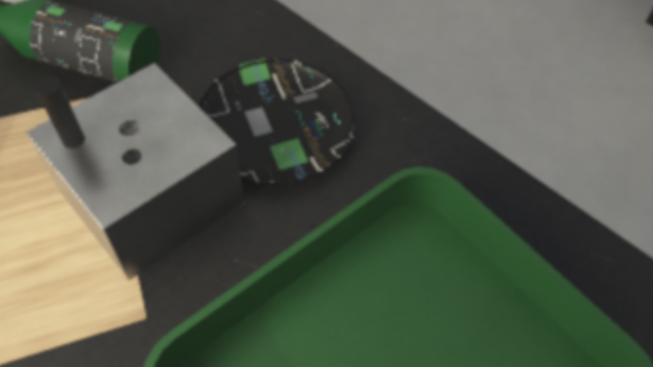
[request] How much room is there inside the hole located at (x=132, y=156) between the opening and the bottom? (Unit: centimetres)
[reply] 1.4 cm.
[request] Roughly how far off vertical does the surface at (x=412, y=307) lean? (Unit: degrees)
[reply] 90 deg.
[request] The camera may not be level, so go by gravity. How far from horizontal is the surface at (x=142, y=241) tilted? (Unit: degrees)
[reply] 90 deg.
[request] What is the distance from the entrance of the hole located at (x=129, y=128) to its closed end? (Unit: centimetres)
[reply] 0.9 cm.
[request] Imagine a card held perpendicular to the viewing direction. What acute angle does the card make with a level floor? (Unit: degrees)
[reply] 34 deg.
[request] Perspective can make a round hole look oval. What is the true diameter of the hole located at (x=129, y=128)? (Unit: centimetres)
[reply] 1.5 cm.
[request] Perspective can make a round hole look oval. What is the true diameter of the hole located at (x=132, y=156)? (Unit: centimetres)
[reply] 1.4 cm.
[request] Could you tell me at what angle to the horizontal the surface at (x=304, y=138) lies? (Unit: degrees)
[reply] 0 deg.
